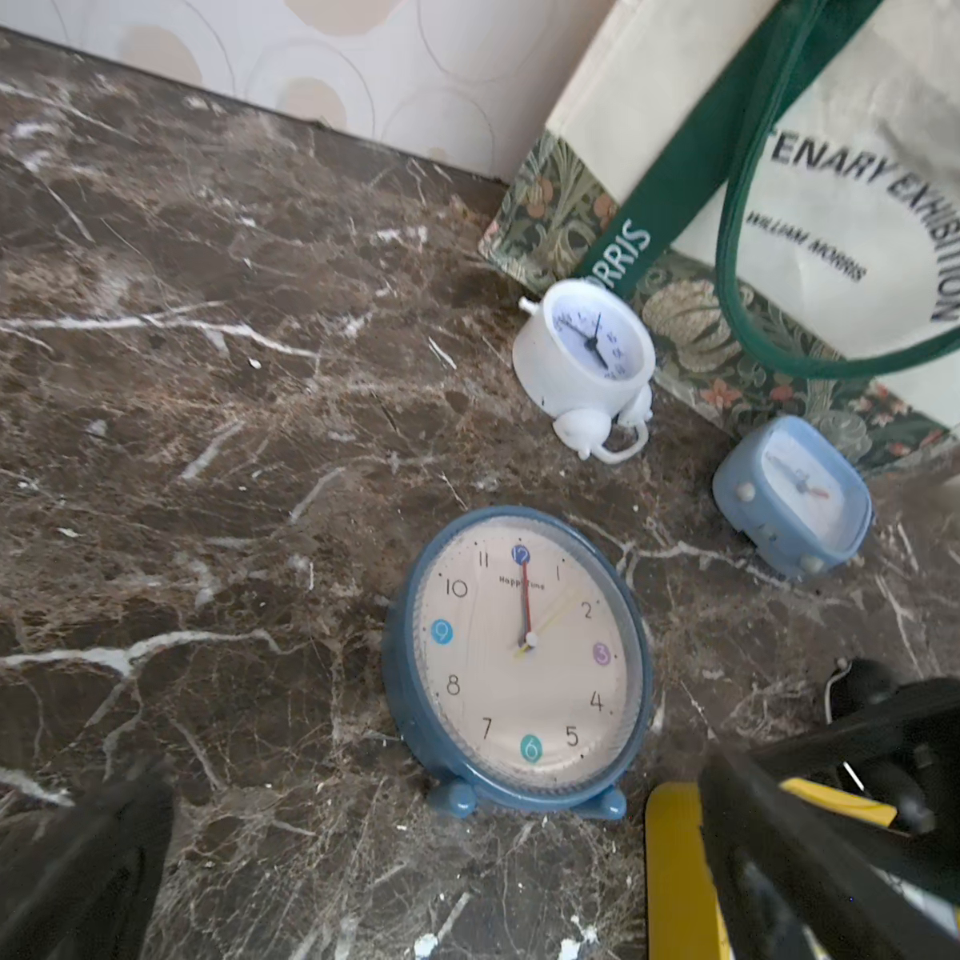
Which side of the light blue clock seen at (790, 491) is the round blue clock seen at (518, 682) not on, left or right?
Right.
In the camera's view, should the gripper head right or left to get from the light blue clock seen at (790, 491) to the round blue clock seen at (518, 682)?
Left.
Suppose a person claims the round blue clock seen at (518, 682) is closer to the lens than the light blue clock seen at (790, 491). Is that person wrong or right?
Right.
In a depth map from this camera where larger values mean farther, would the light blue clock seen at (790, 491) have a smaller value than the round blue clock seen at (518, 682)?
No.
